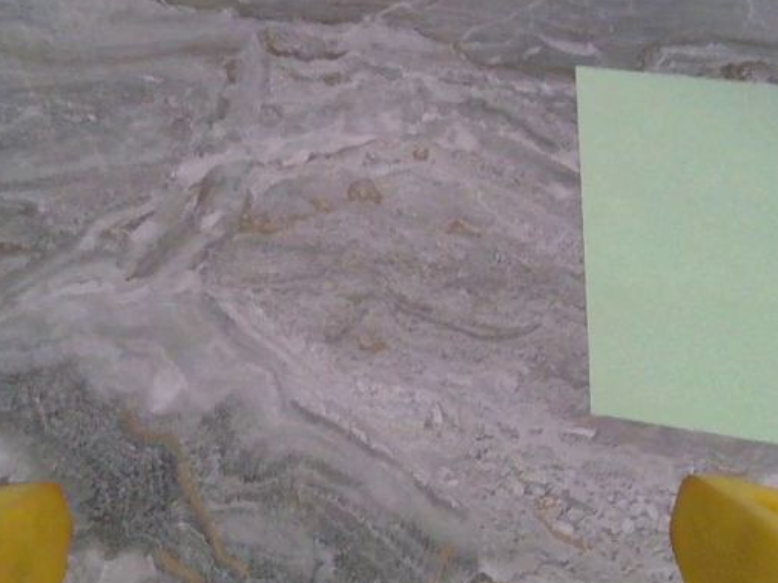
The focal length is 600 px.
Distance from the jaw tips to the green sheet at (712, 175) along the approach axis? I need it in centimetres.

Looks like 17.4 cm.

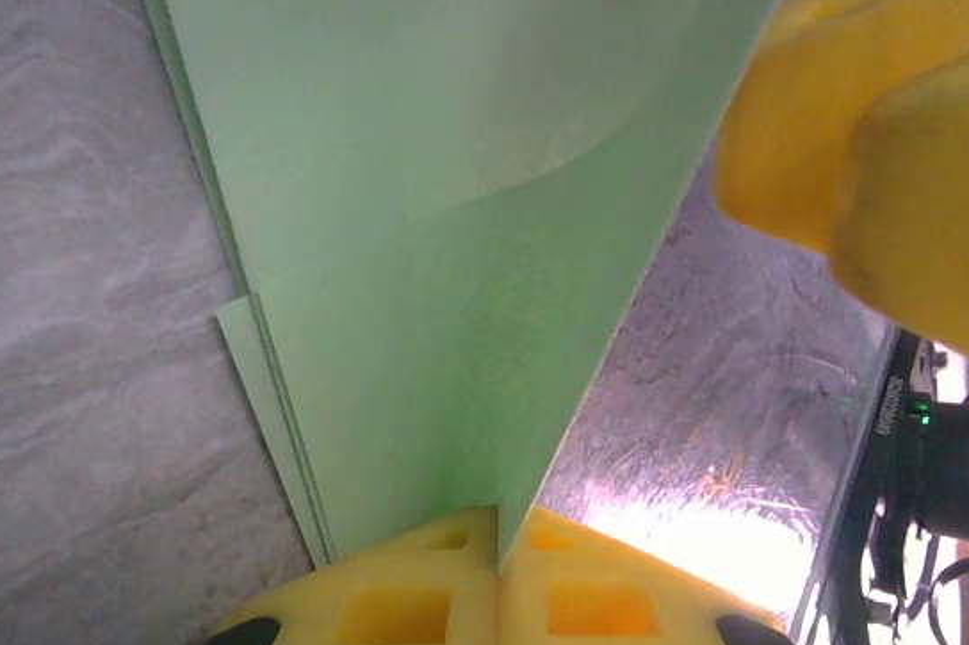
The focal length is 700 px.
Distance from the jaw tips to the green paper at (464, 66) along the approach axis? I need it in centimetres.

Looks like 3.4 cm.

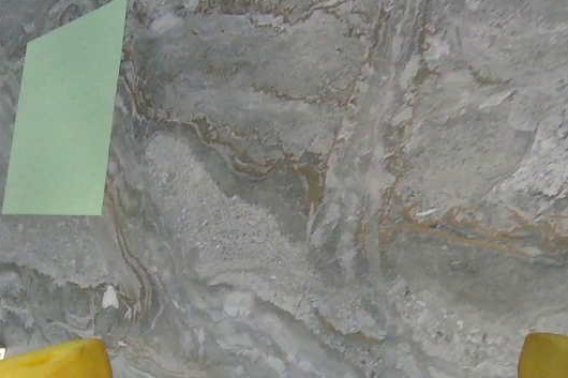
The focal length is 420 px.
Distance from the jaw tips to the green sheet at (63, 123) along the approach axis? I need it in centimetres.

Looks like 32.5 cm.

